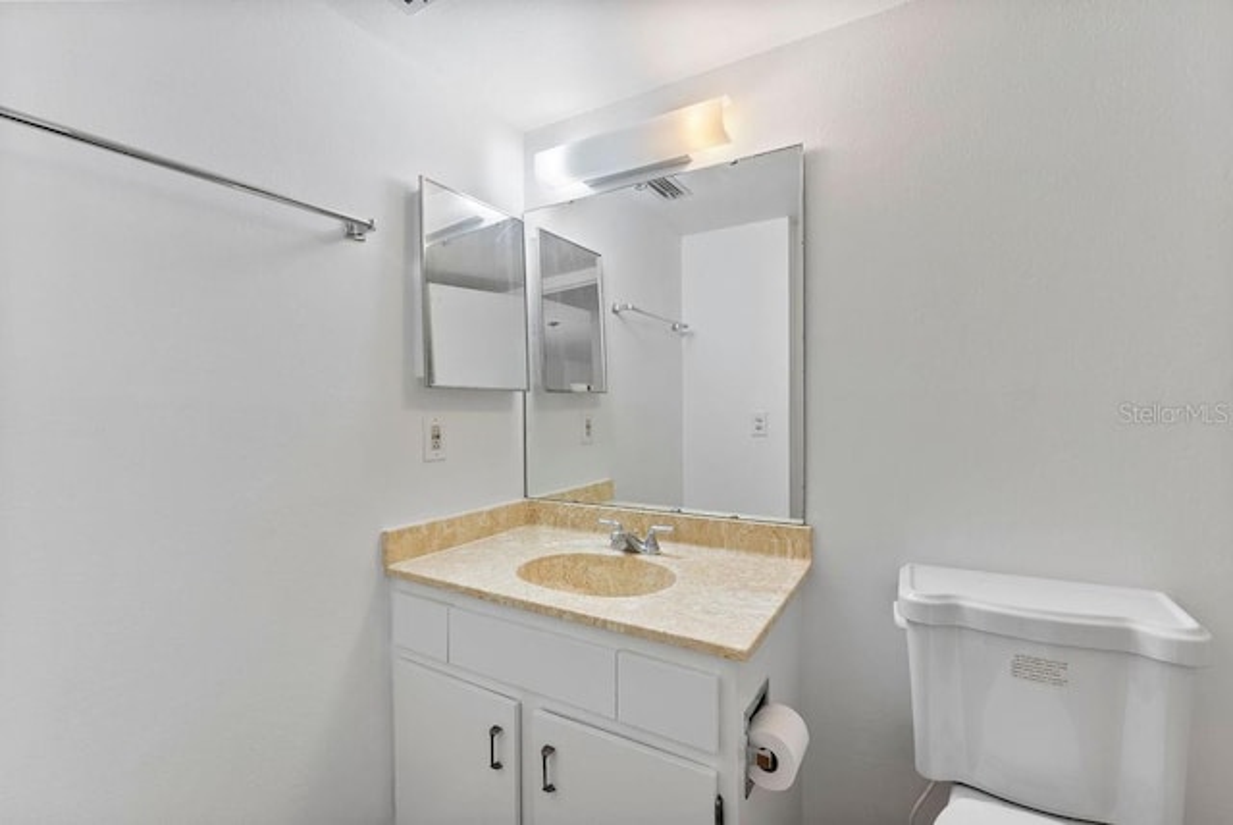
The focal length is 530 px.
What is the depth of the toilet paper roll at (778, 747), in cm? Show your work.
Endpoints: (778, 702), (778, 792)
True size: about 17.5 cm
Size in the image = 792 - 702 = 90 px
Depth = focal length * true size / size in the image = 530 * 17.5 / 90 = 103.1 cm
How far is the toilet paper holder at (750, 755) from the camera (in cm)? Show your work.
Endpoints: (767, 679), (744, 798)
True size: about 23.9 cm
Size in the image = sqrt((767 - 744)^2 + (798 - 679)^2) = 121 px
Depth = focal length * true size / size in the image = 530 * 23.9 / 121 = 104.7 cm
